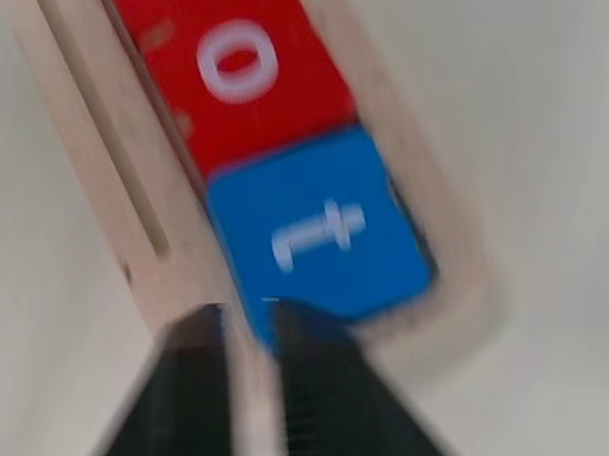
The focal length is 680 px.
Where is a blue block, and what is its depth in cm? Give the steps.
Location: (313, 230)
Edge pixels: (288, 150), (349, 319)
Span in the image = √((349 − 288)² + (319 − 150)²) = 180 px
Real span ≈ 3.0 cm
Distance from the camera = focal length × real span ÷ span in the image = 680 × 3.0 ÷ 180 = 11.3 cm
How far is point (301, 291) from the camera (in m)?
0.109
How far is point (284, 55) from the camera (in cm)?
11.9
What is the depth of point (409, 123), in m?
0.125
